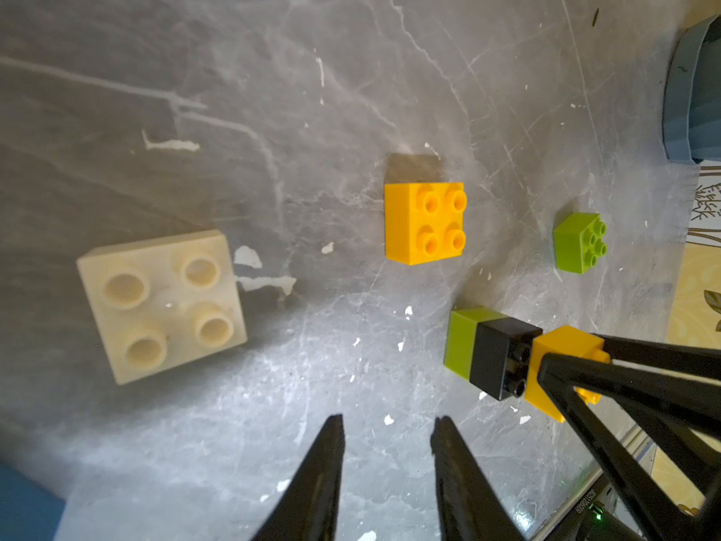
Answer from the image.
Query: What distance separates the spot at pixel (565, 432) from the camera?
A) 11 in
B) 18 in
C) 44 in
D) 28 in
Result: A
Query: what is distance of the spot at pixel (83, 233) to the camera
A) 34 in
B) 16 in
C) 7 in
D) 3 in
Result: D
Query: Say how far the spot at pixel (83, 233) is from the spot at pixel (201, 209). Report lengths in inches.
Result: 1 in
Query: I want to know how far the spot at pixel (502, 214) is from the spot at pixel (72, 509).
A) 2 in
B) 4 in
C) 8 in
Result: C
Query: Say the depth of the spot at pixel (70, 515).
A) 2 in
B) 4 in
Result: B
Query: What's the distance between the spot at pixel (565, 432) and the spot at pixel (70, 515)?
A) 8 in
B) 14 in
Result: B
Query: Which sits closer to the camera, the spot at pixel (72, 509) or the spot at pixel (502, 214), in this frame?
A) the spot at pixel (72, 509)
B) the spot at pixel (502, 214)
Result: A
